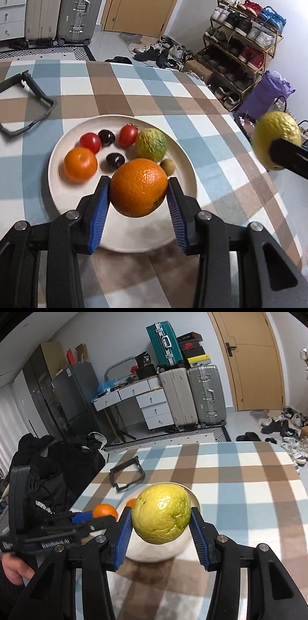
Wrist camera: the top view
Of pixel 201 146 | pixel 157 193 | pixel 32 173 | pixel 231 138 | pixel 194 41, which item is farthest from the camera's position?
pixel 194 41

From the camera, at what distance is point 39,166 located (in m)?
0.23

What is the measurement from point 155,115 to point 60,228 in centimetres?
35.8

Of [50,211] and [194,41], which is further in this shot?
[194,41]

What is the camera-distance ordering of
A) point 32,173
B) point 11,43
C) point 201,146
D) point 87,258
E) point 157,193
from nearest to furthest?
point 157,193 < point 87,258 < point 32,173 < point 201,146 < point 11,43

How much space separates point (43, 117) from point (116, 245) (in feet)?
0.77

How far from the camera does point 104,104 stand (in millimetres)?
360

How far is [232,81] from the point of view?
5.129ft

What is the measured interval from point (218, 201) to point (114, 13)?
2546mm

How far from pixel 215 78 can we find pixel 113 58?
3.653 feet

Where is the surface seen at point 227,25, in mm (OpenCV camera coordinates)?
(769, -1230, 1311)

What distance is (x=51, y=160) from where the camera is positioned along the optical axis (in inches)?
8.40

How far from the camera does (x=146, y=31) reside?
7.359ft

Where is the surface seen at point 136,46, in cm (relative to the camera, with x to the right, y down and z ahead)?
(-19.5, -133.6, 192.2)

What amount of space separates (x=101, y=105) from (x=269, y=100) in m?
1.46

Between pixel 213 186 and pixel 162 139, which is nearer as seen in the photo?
pixel 162 139

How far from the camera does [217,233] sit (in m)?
0.07

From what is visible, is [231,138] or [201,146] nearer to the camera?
[201,146]

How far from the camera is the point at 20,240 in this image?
5.4 centimetres

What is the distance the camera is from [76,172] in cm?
21.8

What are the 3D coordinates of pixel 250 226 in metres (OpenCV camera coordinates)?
(0.047, 0.036, 0.072)

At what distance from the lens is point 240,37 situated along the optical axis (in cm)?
140.2

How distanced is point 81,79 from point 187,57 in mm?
1996
